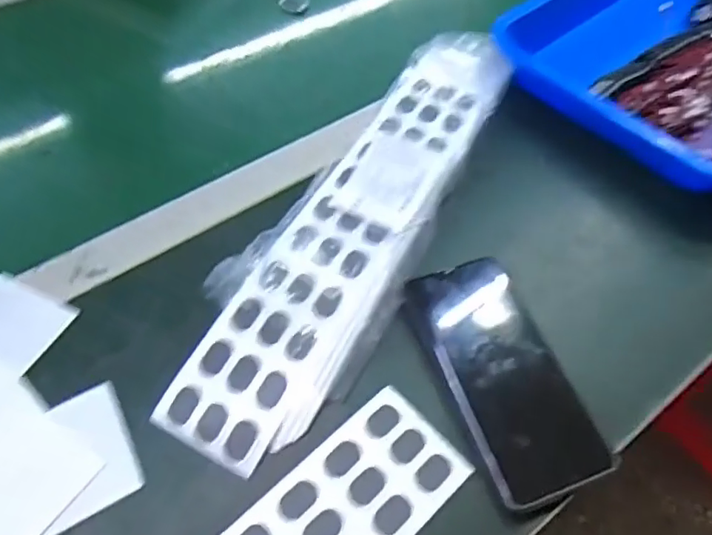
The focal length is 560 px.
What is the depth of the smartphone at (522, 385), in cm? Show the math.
Opposite edges: (445, 271), (564, 496)
True size parallel to the image plane ~ 16.7 cm
Size in pixels = sqrt((564 - 445)**2 + (496 - 271)**2) = 255 px
Depth = focal length * true size / size in pixels = 560 * 16.7 / 255 = 36.7 cm
